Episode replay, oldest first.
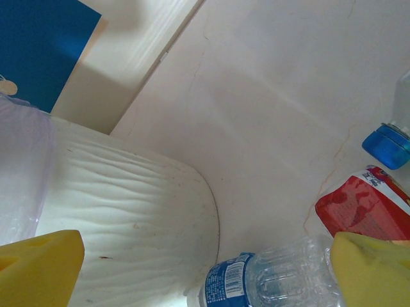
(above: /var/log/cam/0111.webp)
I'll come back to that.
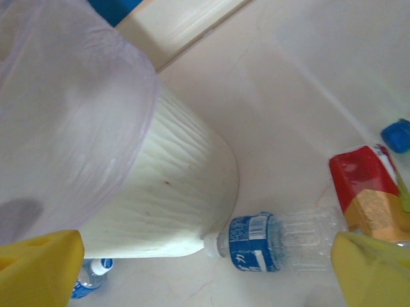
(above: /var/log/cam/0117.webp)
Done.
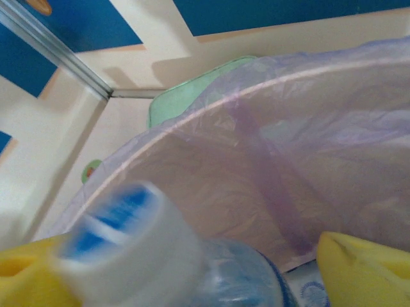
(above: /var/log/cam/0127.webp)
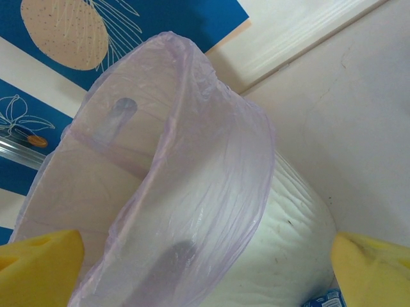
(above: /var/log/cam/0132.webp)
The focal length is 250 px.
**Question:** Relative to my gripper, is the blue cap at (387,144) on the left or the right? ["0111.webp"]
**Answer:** right

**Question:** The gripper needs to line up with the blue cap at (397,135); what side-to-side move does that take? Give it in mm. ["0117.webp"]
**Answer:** right: 186 millimeters

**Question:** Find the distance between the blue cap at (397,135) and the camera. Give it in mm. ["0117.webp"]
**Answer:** 243 millimeters

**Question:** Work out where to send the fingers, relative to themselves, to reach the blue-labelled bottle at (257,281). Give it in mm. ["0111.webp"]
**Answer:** right: 43 millimeters / down: 118 millimeters / forward: 70 millimeters

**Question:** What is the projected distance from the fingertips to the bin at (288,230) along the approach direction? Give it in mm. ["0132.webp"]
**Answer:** 96 millimeters

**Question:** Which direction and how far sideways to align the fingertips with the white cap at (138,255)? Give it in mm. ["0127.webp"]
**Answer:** left: 19 millimeters

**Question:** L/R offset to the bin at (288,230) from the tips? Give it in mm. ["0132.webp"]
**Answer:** right: 71 millimeters

